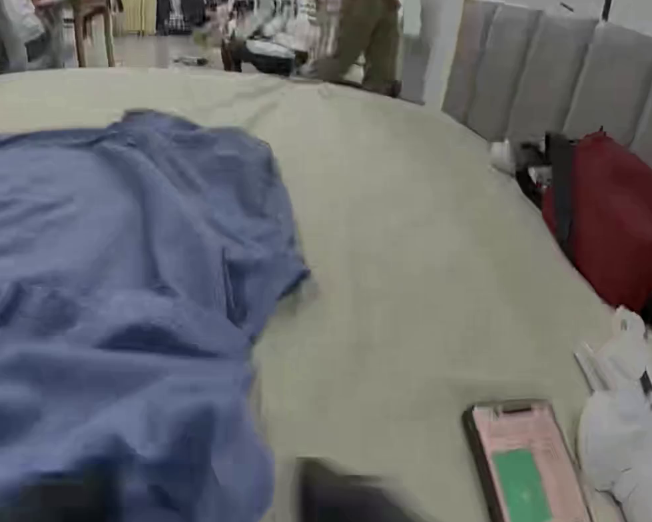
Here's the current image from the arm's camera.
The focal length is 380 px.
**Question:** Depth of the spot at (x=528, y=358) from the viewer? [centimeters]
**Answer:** ~28 cm

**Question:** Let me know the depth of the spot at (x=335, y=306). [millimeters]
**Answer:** ~263 mm

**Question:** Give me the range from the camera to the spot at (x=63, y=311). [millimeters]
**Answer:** ~184 mm

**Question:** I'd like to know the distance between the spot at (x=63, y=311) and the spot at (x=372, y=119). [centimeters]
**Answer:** ~66 cm

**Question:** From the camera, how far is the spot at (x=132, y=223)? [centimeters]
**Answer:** ~27 cm

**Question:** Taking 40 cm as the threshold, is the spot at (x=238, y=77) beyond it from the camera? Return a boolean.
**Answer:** true

